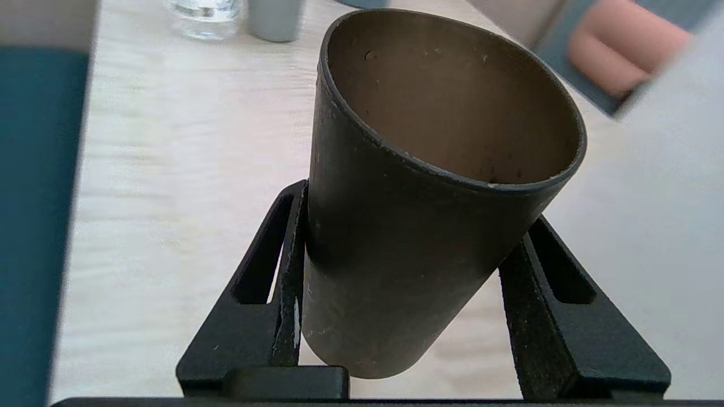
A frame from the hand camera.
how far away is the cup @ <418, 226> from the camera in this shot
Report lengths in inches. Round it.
3 inches
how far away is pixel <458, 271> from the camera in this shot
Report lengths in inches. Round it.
4 inches
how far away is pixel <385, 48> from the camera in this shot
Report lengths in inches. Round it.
5 inches
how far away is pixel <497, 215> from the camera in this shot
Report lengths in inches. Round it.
3 inches
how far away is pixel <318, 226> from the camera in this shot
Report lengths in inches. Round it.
4 inches
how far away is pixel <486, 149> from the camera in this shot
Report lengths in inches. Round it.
5 inches
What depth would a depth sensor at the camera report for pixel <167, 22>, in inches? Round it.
16 inches
